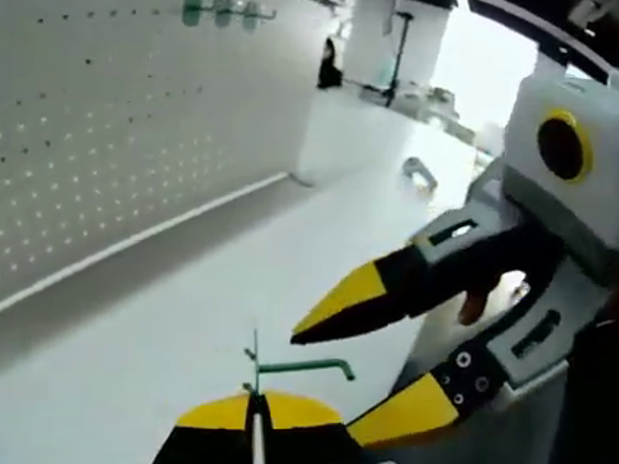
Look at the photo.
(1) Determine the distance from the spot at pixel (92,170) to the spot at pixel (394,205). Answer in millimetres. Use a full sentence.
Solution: A straight line from the spot at pixel (92,170) to the spot at pixel (394,205) would be 593 mm long.
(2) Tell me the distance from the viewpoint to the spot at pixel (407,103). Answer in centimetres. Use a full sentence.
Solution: From where the picture was taken, the spot at pixel (407,103) is about 315 cm away.
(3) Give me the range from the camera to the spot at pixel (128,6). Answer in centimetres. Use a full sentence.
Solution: The spot at pixel (128,6) appears at a camera distance of 21 cm.
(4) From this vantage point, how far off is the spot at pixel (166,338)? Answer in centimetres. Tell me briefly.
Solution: The spot at pixel (166,338) sits 29 cm from the camera.
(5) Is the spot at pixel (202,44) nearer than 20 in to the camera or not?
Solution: yep
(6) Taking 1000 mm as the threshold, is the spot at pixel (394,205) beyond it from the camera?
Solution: nope
